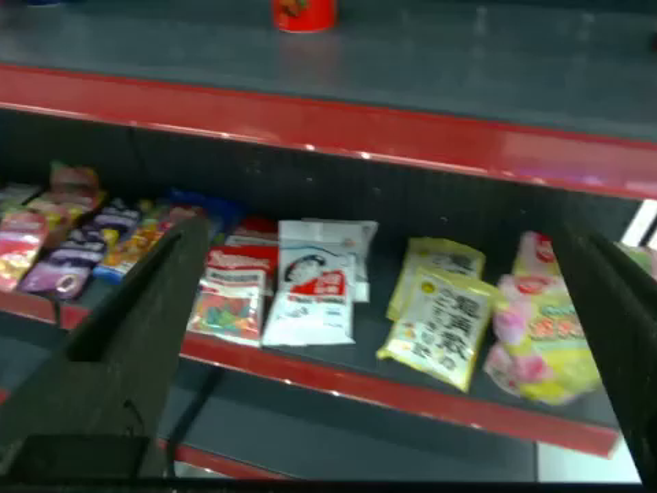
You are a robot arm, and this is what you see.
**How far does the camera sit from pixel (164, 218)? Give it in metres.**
0.847 m

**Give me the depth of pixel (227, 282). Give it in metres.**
0.729 m

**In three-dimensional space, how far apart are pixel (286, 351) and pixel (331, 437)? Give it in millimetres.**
404 mm

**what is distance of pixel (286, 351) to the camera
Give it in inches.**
26.4 in

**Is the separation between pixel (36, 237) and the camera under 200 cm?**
Yep

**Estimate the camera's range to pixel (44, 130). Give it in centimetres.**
92.4 cm

